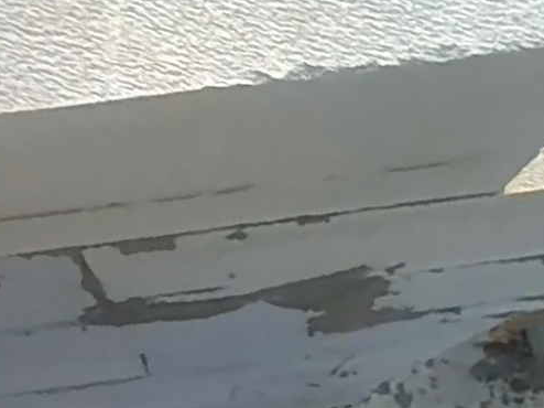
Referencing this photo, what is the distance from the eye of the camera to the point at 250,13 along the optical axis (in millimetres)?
349

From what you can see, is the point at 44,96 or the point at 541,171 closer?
the point at 44,96

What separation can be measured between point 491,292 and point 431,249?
0.30 m

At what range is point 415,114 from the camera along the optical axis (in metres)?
0.49

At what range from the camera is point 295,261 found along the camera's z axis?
0.64 meters

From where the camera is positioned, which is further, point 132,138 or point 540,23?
point 132,138

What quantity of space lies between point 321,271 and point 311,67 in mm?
352

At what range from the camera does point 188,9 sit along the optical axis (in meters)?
0.35

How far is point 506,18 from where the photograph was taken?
0.36m

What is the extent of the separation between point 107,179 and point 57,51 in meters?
0.15

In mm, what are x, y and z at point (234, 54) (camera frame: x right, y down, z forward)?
(-16, -60, 343)

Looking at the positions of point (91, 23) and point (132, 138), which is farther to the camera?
point (132, 138)

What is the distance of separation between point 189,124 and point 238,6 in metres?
0.15

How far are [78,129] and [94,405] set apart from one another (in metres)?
1.28

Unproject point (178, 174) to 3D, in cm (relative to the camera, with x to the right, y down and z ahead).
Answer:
(-5.6, -1.7, 49.9)

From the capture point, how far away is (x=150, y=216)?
1.681 ft

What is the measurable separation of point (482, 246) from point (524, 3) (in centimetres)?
36.5

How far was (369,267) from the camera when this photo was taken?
27.62 inches

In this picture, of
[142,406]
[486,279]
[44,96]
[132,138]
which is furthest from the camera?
[142,406]

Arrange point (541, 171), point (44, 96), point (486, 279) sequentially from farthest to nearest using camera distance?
point (486, 279) → point (541, 171) → point (44, 96)

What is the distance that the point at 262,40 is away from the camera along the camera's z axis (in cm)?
34.6

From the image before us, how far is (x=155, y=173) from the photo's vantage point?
0.49 m

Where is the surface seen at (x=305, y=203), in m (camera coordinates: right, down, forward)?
(0.021, 0.000, 0.523)
